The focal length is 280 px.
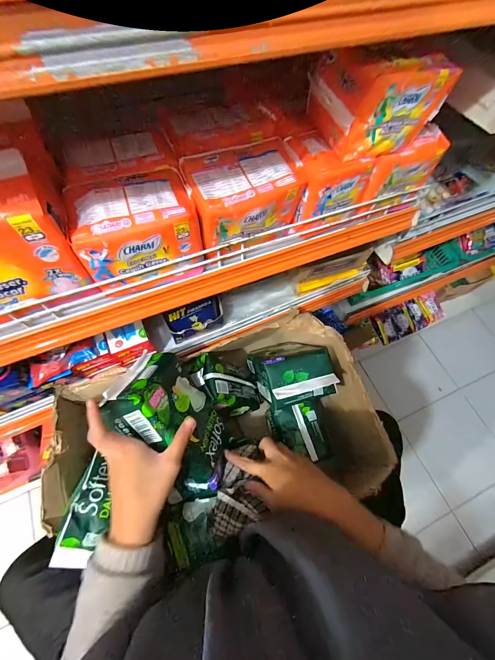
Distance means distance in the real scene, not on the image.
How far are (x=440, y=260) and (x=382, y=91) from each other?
0.62 meters

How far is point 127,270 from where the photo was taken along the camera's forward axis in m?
0.31

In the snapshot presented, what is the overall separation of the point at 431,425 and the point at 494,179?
36.21 inches

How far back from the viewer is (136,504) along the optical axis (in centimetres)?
29.8

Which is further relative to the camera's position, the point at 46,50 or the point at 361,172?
the point at 361,172

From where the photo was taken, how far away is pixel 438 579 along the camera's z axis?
27.9 cm

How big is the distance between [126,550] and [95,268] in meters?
0.28

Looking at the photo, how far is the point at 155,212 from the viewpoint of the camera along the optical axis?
276 mm

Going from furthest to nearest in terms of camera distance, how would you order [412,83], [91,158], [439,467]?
[439,467] → [91,158] → [412,83]

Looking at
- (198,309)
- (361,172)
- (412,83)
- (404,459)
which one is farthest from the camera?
(404,459)

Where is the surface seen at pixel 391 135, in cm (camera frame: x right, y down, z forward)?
(16.2, -21.9, 31.4)

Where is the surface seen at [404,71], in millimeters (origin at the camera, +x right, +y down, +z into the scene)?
(146, -240, 260)

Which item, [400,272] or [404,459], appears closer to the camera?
[400,272]

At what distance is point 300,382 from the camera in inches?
18.11

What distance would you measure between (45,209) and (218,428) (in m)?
0.35

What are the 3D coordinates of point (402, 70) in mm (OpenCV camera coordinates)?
(144, -241, 260)

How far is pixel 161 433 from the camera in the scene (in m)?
0.34

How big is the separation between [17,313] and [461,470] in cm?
141.2

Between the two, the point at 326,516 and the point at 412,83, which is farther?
the point at 326,516

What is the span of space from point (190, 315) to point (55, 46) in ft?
1.24

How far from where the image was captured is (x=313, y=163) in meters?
0.32

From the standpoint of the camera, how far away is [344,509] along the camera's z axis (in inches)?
12.88

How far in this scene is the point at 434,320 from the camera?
106.4cm
